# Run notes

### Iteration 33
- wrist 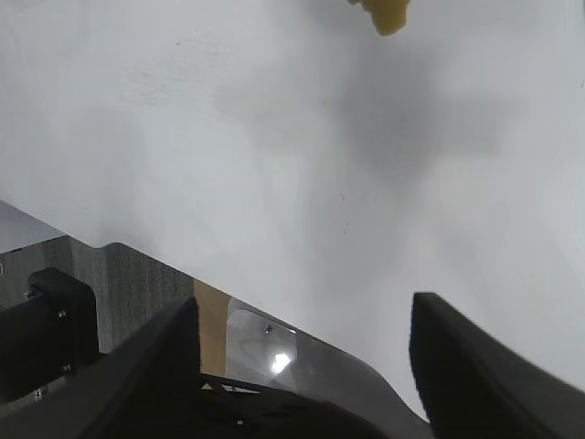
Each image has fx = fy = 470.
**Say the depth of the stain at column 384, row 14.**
29.3 cm

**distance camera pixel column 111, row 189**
48.1 cm

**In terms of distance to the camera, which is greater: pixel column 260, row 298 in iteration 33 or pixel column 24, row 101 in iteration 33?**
pixel column 24, row 101 in iteration 33

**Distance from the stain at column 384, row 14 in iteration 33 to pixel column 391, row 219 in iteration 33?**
13.1 cm


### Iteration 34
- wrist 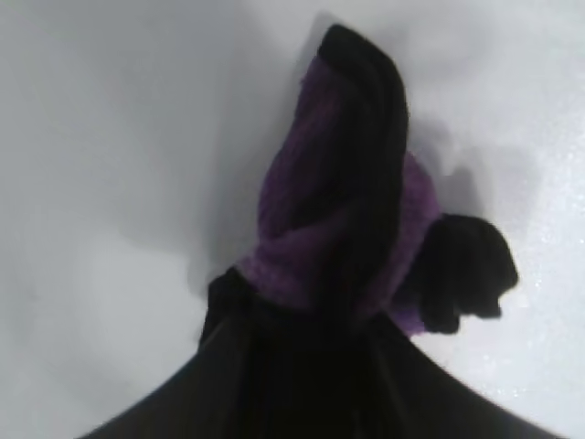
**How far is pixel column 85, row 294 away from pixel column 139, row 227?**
4.0 cm

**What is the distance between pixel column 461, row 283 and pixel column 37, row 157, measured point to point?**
14.1 cm

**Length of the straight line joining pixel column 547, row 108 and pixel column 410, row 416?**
10.1 cm


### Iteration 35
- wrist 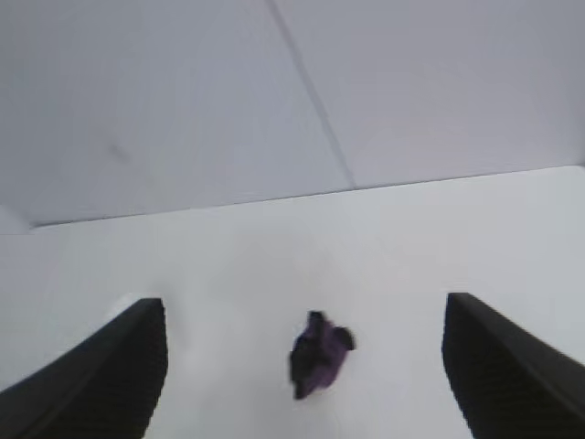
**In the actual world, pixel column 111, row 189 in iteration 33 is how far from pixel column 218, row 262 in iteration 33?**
15.1 cm

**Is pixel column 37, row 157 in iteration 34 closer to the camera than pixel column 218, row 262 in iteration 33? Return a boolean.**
true

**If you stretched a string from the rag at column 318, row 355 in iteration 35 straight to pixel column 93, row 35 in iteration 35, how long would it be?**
51.9 cm

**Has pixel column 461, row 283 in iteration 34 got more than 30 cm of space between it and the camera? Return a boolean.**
false

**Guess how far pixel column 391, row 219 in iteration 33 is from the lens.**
31.8 cm

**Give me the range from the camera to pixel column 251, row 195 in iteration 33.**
38.1 cm

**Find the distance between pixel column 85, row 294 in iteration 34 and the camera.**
17.9 cm

